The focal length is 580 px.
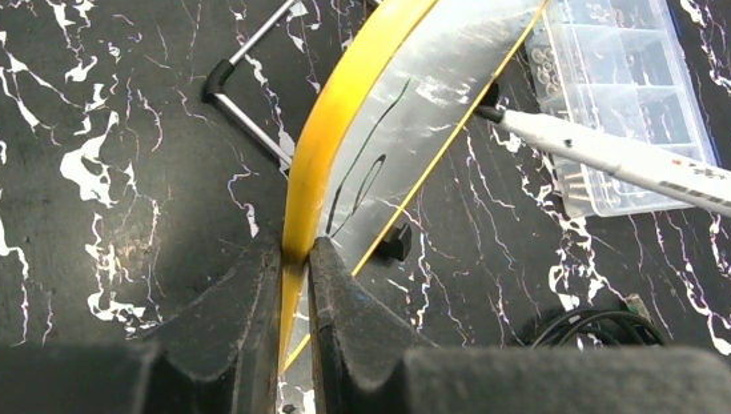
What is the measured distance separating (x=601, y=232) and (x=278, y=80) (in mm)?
289

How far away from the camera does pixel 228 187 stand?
1.164ft

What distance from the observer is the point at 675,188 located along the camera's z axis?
0.460ft

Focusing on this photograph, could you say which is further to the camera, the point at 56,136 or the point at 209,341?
the point at 56,136

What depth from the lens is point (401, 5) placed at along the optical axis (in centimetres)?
9.7

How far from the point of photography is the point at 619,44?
500 millimetres

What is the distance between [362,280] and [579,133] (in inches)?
10.33

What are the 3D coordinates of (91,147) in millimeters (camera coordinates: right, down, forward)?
(-161, -35, 321)

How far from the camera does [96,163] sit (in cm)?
32.1

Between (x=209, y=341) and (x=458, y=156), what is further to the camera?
(x=458, y=156)

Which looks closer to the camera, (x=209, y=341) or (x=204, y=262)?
(x=209, y=341)

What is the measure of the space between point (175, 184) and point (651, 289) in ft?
1.29

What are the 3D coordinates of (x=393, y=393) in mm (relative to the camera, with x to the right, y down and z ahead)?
(2, 12, 37)

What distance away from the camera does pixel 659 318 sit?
1.631 feet

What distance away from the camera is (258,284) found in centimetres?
10.3

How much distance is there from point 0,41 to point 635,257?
493mm

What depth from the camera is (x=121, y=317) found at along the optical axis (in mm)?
312

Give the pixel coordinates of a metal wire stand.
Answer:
(278,15)
